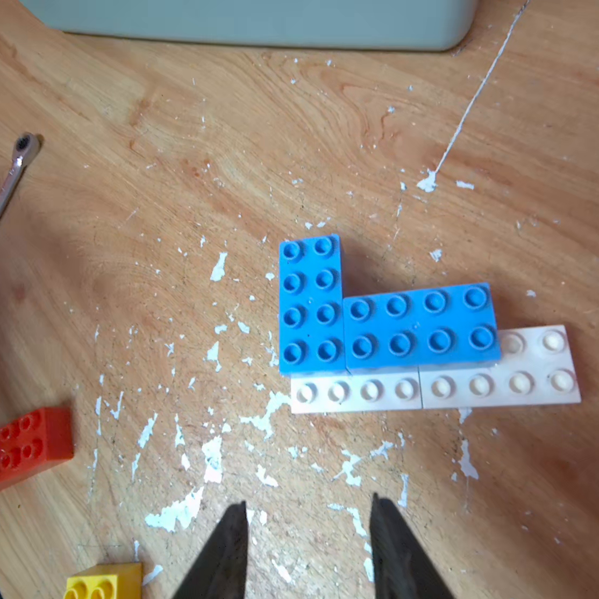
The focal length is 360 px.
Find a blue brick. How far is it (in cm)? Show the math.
Pixel: (425, 326)
Edge pixels: (344, 334), (494, 321)
Span in the image = √((494 - 344)² + (334 - 321)²) = 151 px
Physical span ≈ 6.3 cm
Depth = focal length · physical span / span in the image = 360 · 6.3 / 151 = 15.0 cm
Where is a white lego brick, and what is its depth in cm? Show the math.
Pixel: (529, 377)
Edge pixels: (419, 371), (573, 364)
Span in the image = √((573 - 419)² + (371 - 364)²) = 154 px
Physical span ≈ 6.7 cm
Depth = focal length · physical span / span in the image = 360 · 6.7 / 154 = 15.7 cm
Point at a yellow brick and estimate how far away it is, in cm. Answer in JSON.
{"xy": [102, 590], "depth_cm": 18.3}
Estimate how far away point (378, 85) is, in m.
0.25
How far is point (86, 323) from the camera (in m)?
0.26
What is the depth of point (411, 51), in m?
0.25
